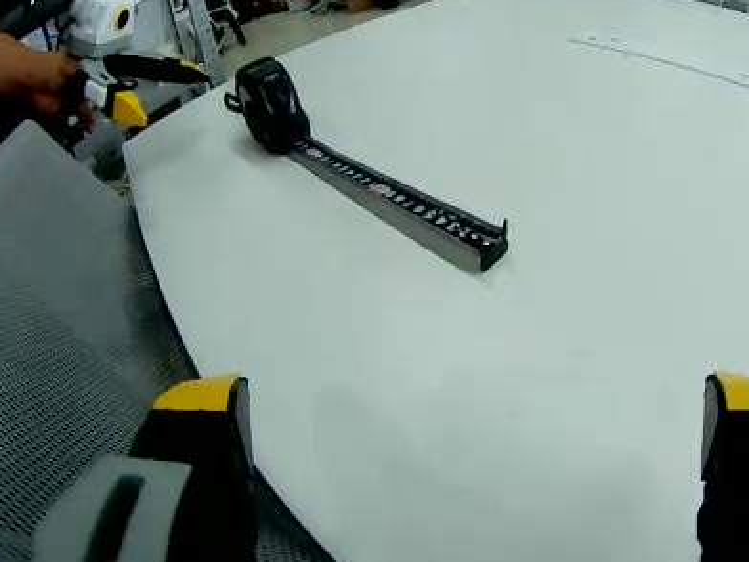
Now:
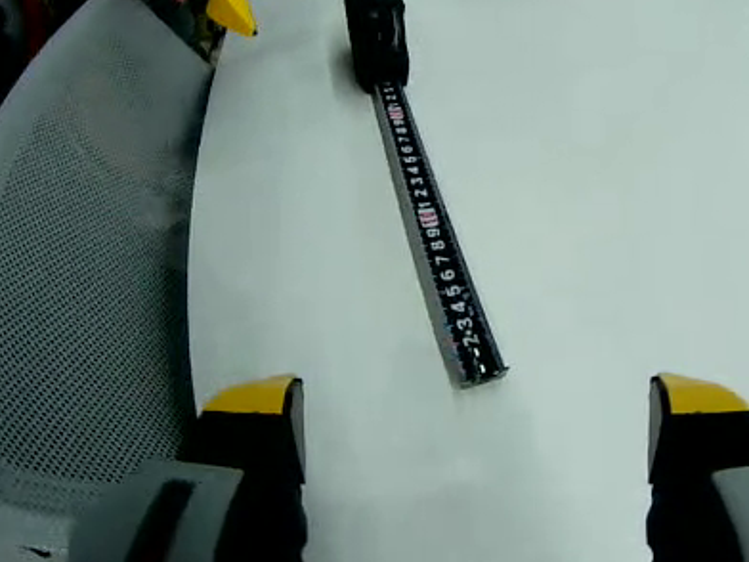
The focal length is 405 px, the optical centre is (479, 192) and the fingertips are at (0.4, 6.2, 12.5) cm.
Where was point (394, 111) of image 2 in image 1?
[312, 152]
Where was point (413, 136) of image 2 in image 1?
[337, 157]
